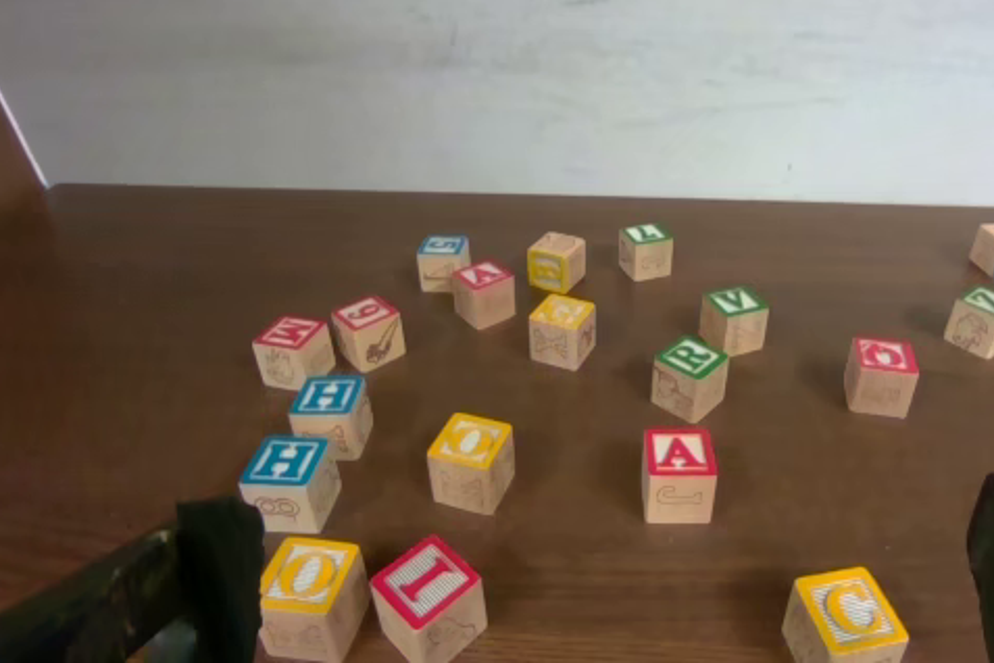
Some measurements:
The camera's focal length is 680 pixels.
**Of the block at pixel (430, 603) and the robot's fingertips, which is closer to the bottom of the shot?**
the block at pixel (430, 603)

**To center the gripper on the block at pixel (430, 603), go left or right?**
left

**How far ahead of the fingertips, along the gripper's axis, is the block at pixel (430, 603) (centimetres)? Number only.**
9.4

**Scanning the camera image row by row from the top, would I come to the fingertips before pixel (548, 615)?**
yes

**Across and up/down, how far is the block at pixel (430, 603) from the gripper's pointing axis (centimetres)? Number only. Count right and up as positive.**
(-5.7, -13.2)

